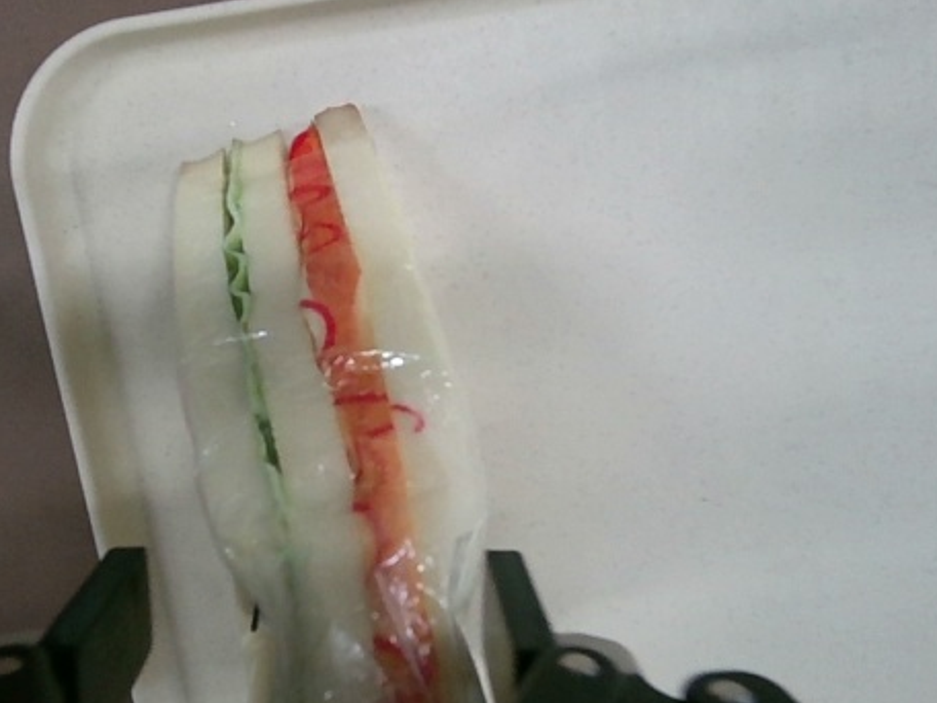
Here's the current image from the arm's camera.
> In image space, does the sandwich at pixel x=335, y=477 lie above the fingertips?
Yes.
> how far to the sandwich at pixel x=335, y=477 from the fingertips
Around 30 millimetres.
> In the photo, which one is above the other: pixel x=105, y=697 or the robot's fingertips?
The robot's fingertips.
